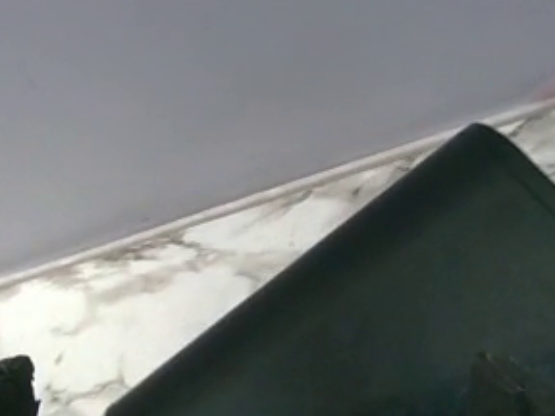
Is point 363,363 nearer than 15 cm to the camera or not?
no

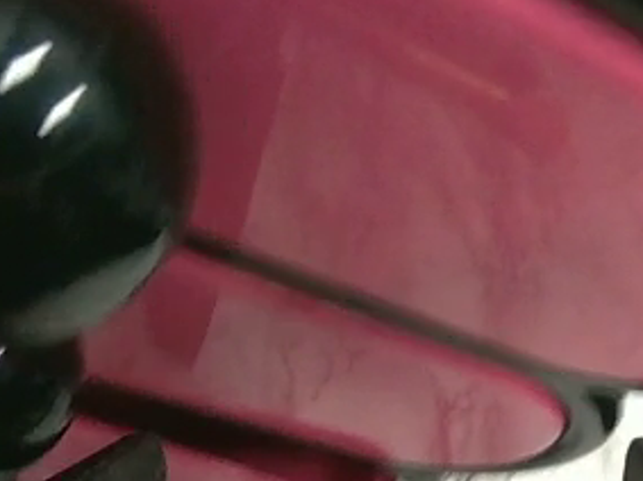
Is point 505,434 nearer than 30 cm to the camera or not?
yes

